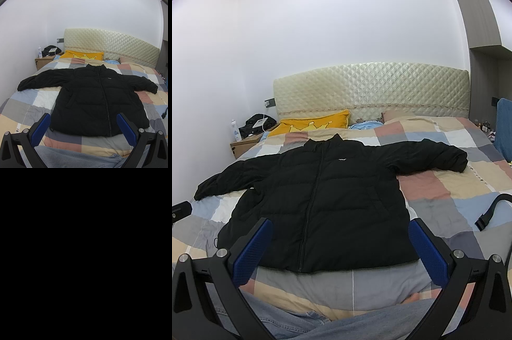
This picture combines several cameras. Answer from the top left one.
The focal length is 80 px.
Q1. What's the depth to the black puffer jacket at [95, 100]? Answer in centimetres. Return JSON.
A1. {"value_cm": 44.2}

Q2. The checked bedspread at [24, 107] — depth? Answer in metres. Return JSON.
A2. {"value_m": 0.409}

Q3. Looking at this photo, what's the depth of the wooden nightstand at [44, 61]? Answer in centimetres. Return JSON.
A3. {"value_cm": 120.8}

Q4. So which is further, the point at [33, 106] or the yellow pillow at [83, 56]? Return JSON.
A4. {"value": "yellow pillow at [83, 56]"}

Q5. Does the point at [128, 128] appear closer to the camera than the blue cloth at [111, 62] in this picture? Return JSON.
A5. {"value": true}

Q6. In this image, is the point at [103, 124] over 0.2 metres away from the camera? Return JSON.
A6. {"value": true}

